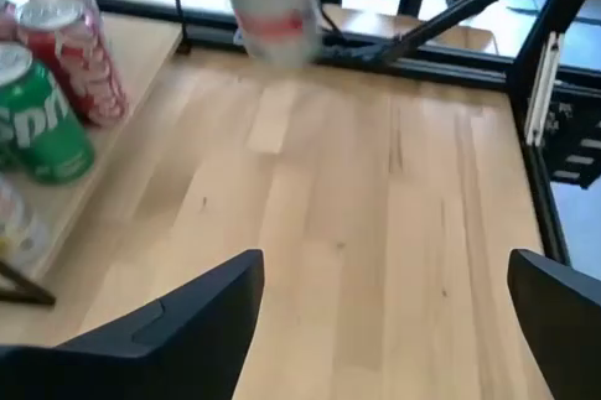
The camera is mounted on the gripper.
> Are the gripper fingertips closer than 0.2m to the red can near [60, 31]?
no
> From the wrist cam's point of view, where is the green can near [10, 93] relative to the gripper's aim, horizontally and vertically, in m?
left by 0.274m, then up by 0.025m
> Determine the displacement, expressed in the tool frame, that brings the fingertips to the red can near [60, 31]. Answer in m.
left by 0.268m, then up by 0.073m, then forward by 0.288m
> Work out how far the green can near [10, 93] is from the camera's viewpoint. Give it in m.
around 0.311m
